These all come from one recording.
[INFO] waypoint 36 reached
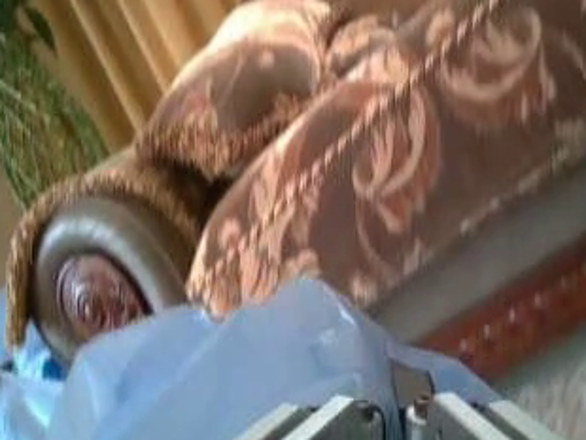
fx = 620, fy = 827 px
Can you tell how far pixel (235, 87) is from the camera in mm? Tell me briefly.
Around 1041 mm.
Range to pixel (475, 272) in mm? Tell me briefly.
Estimated at 865 mm.
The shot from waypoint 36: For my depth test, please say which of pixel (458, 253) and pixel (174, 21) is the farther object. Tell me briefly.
Pixel (174, 21) is more distant.
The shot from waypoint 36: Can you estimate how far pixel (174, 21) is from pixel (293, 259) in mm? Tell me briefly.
1882 mm
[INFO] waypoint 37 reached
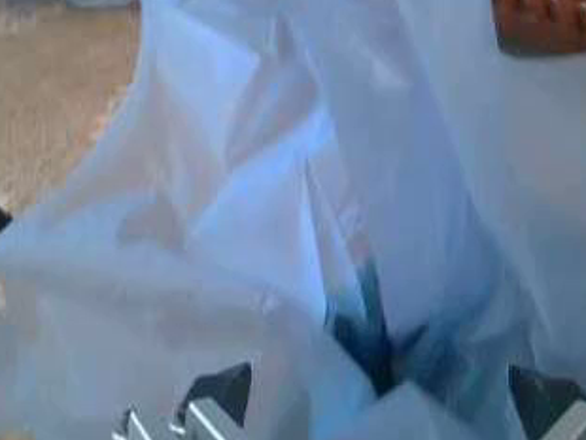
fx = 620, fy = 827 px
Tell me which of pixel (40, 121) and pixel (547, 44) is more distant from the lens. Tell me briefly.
It would be pixel (40, 121).
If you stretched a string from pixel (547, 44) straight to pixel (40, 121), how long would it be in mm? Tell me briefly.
Approximately 711 mm.
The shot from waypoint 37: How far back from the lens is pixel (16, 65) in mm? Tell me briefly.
1022 mm, roughly.
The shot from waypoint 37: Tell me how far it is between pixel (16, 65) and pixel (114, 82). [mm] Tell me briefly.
About 184 mm.
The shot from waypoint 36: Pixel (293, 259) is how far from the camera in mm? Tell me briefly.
It's roughly 868 mm from the lens.
